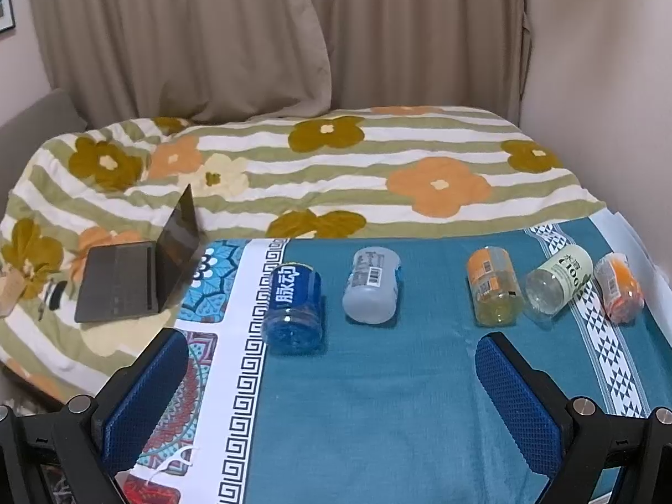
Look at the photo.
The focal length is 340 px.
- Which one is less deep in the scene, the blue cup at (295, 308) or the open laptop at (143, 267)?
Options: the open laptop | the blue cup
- the blue cup
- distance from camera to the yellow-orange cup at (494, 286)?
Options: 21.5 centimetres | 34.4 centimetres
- 34.4 centimetres
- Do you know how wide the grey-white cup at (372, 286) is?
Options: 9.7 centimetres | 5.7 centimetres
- 5.7 centimetres
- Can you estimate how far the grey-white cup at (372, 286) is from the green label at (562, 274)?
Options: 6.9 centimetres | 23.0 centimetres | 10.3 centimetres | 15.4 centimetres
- 23.0 centimetres
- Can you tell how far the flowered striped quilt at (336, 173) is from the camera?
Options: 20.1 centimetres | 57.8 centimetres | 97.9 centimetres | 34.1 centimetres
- 97.9 centimetres
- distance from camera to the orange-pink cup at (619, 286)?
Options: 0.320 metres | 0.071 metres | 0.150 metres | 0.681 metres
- 0.320 metres
